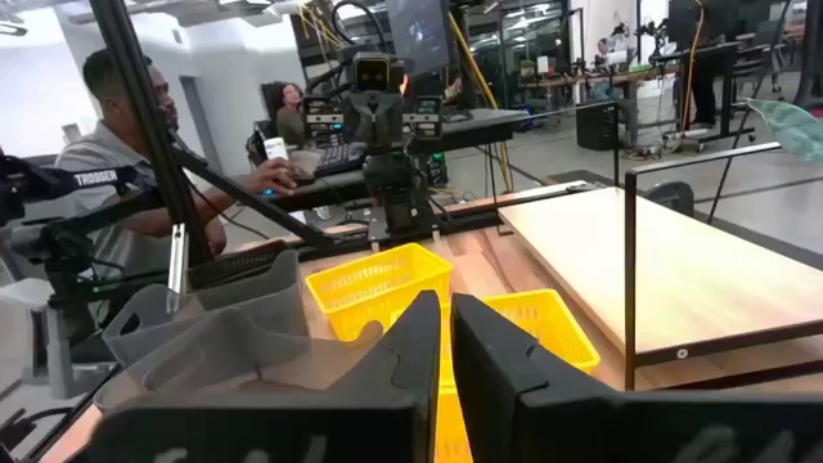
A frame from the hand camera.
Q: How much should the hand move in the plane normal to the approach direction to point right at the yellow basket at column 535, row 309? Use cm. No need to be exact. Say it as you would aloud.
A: right: ten centimetres, then down: fourteen centimetres
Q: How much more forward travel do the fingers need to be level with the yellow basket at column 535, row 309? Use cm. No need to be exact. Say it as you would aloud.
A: twenty-four centimetres
